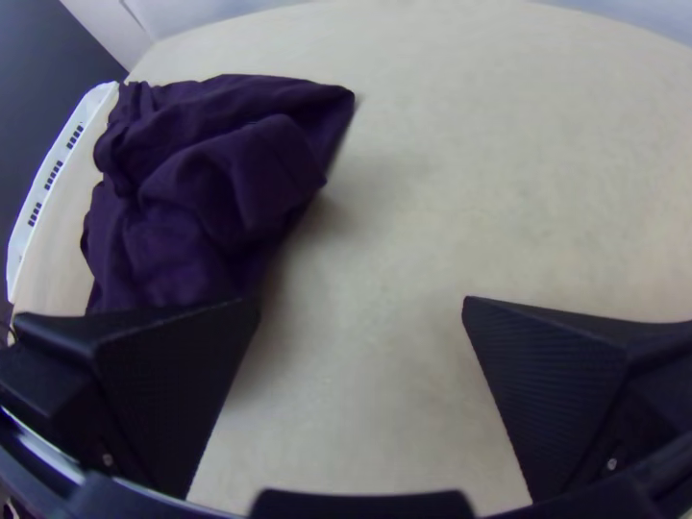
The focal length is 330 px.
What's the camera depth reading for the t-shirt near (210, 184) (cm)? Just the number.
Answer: 14.5
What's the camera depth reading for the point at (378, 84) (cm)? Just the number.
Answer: 21.2
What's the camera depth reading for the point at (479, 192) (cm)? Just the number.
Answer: 16.0
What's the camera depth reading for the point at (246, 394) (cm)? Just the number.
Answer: 17.3
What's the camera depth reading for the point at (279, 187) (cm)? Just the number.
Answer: 15.8
